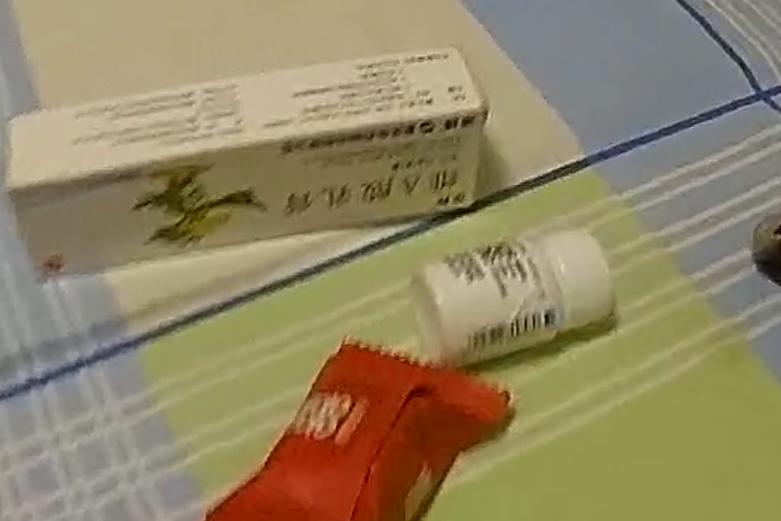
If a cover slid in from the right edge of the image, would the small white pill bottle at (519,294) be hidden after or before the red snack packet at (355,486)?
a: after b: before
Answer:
b
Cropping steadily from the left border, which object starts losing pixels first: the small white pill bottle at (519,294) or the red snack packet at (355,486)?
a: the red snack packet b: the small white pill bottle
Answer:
a
